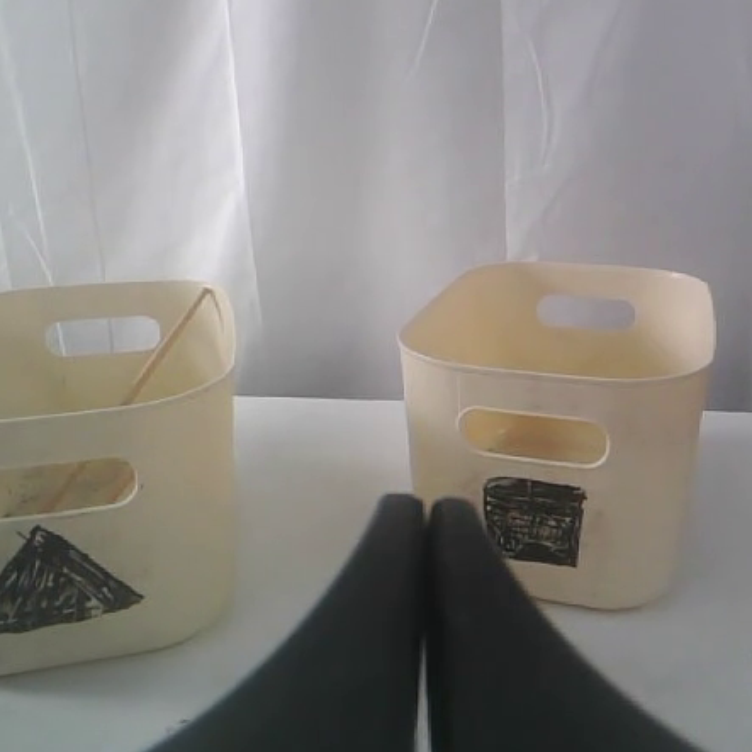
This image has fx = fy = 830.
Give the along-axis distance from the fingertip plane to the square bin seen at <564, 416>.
28.8 cm.
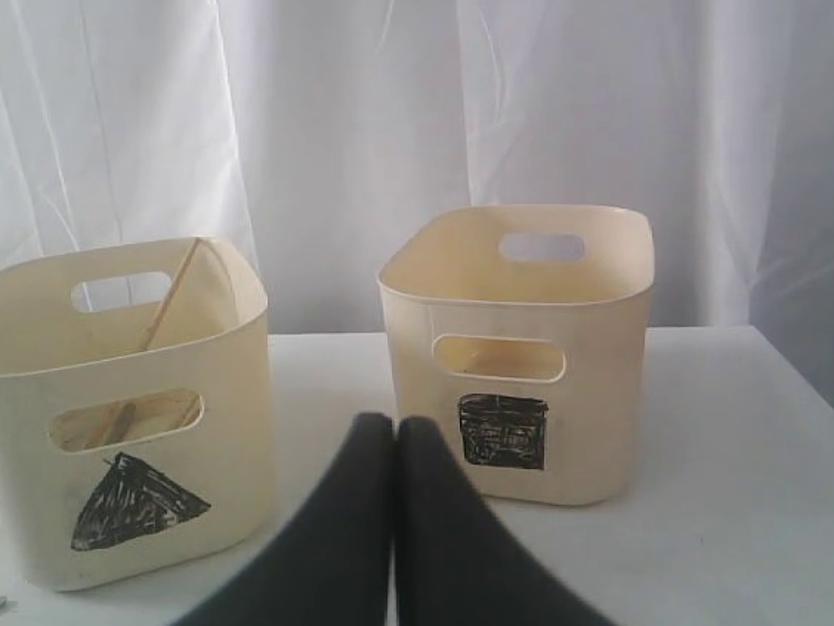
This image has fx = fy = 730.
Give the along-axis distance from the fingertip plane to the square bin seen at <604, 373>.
28.2 cm.
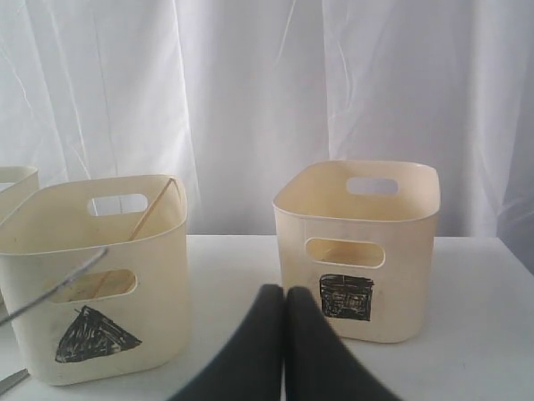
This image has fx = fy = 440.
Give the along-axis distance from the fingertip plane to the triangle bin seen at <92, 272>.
24.1 cm.
